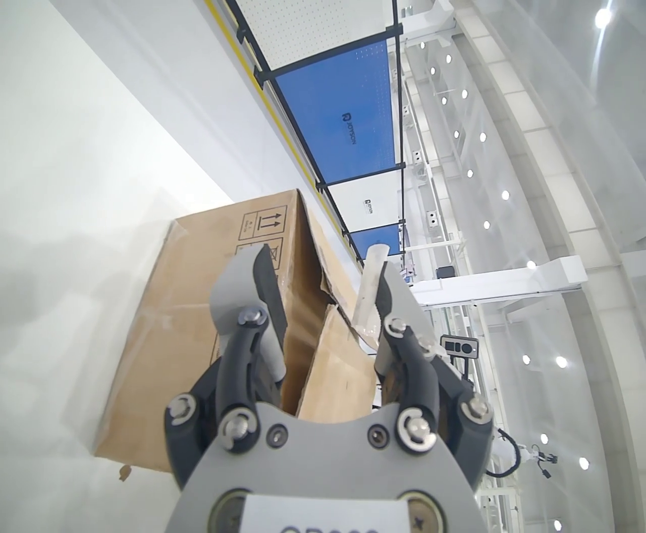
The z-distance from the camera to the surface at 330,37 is 169.0 cm.
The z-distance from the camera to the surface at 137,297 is 22.6 cm.
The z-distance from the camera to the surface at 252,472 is 5.6 cm.
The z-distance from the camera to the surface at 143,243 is 24.1 cm.
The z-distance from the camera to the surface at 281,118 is 224.1 cm.
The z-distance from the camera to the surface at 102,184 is 20.8 cm.
